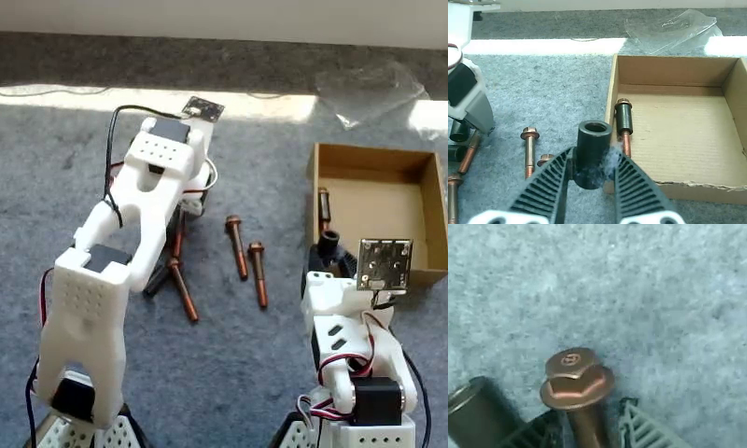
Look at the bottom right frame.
Prompt: What distance separates the copper bolt near <578, 381> from the camera, in millimetres? A rough figure will do. Digits only.
Response: 105

Prompt: What distance is the spot at pixel <655, 273> from the camera at, in millimetres? A rough figure will do. Digits only.
Response: 113

Prompt: Give the 3D distance separating the copper bolt near <578, 381> and the spot at pixel <694, 359>. Answer in millimetres. A rough figure will do. Digits only.
Response: 36

Prompt: Need depth of the spot at pixel <669, 382> from the camera. Answer in millimetres. A rough figure will do. Digits only.
Response: 123

Prompt: How far away from the viewer does the spot at pixel <558, 253> sit, in millimetres? A rough figure will do. Digits only.
Response: 111

Prompt: The spot at pixel <558, 253> and the spot at pixel <655, 273>: distance, in millimetres? A rough figure will do. Digits only.
Response: 26

